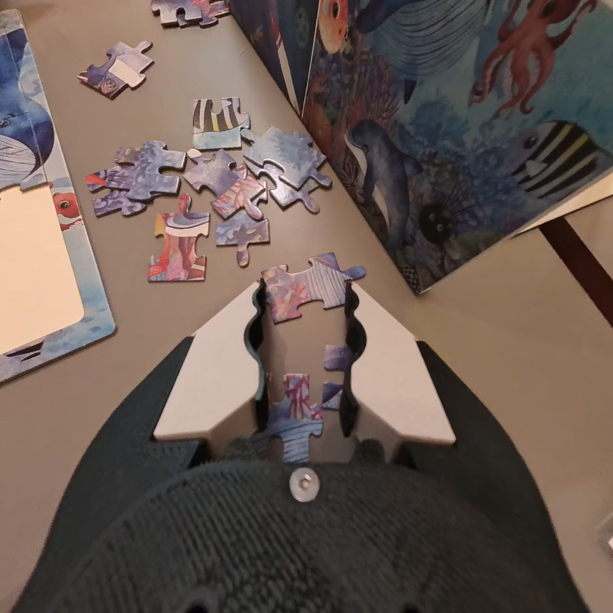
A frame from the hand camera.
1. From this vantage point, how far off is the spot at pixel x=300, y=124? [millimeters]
That's 190 mm.
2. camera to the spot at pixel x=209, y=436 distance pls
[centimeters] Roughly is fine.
It's 6 cm away.
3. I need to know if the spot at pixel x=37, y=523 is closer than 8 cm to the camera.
No
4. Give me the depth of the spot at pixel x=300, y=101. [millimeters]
I'd estimate 180 mm.
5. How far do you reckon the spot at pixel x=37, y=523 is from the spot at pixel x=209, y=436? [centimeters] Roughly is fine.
Somewhere around 14 cm.
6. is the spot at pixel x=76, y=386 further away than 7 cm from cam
Yes
